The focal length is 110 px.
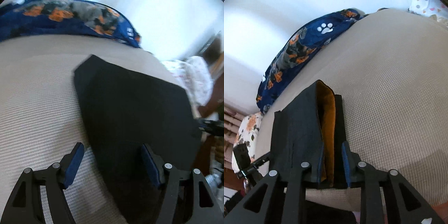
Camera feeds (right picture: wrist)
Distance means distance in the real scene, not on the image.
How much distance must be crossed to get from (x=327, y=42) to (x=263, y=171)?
68.4cm

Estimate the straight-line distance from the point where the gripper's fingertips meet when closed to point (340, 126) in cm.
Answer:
5.4

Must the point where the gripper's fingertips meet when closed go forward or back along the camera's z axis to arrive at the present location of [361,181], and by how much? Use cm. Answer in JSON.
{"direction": "back", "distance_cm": 6.3}

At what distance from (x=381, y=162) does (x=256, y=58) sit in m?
0.86

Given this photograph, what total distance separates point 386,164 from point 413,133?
5.1 cm

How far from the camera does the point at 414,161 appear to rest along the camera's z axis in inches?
3.47

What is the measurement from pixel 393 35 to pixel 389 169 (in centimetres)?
28.4

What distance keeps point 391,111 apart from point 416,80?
2.64 inches

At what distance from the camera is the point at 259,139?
60.5cm

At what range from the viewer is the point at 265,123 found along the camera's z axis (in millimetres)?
606

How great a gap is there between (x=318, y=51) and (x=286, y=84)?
25.6 cm

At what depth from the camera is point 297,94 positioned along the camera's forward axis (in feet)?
1.24

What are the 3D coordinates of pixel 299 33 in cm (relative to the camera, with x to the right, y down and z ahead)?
(-17.0, -37.9, 38.3)

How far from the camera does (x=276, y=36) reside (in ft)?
1.43

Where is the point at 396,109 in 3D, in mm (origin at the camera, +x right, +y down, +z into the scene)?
(85, -4, 131)

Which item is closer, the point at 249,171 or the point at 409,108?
the point at 409,108

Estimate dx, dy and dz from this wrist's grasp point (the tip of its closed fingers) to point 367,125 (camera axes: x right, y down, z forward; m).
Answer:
(0.050, -0.022, 0.024)

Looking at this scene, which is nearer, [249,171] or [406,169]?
[406,169]

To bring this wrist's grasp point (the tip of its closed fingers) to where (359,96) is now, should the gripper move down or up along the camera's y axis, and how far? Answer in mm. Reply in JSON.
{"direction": "up", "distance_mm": 70}

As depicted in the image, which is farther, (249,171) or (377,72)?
(249,171)

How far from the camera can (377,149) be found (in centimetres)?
12.6

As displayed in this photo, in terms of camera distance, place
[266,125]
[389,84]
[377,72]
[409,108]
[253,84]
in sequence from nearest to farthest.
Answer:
[409,108] → [389,84] → [377,72] → [266,125] → [253,84]

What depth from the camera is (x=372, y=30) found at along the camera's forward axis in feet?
0.81

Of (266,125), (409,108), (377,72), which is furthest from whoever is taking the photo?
(266,125)

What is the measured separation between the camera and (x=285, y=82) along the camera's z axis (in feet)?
1.73

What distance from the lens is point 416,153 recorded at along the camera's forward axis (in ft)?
0.30

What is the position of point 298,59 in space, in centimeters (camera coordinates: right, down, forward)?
(-17.7, -25.5, 44.2)
